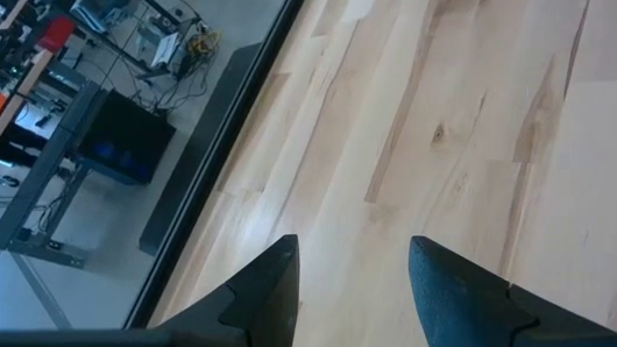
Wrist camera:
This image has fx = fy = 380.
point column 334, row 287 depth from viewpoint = 29.8 centimetres
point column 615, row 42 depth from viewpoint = 24.7 centimetres
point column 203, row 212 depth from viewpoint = 46.6 centimetres
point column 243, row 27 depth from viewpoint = 279.7 centimetres
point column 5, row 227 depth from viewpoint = 251.9 centimetres
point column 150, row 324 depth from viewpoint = 43.1 centimetres
